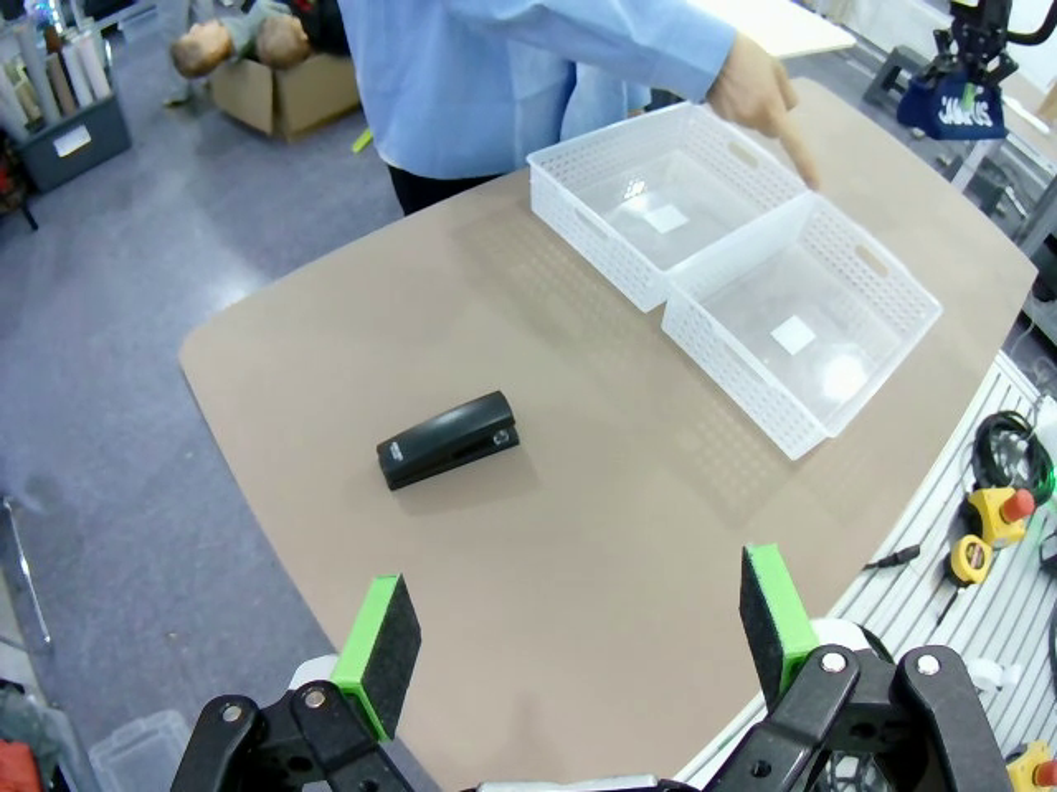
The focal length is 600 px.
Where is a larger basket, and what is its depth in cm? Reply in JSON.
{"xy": [745, 373], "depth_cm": 52.9}
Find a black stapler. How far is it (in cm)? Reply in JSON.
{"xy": [450, 443], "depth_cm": 47.5}
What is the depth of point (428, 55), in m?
0.594
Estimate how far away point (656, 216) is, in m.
0.697
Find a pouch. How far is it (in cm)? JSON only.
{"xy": [962, 108], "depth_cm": 55.6}
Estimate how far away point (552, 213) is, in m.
0.645
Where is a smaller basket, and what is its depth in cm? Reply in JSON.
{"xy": [587, 221], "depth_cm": 59.4}
